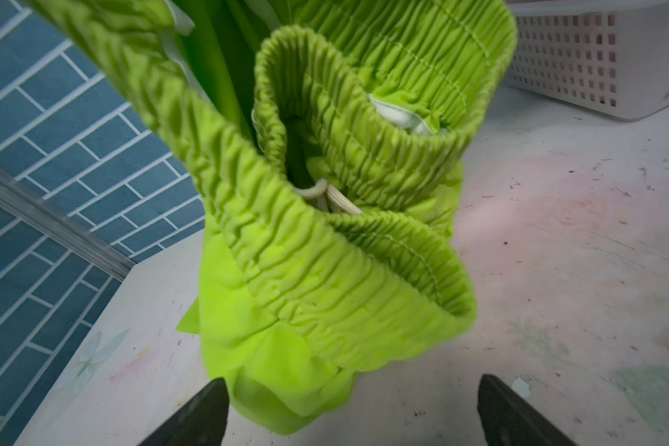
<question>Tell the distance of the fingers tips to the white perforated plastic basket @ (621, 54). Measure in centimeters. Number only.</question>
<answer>30.5</answer>
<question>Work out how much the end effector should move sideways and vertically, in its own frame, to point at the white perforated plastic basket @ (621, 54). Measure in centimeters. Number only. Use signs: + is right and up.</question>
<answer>(21.7, 12.0)</answer>
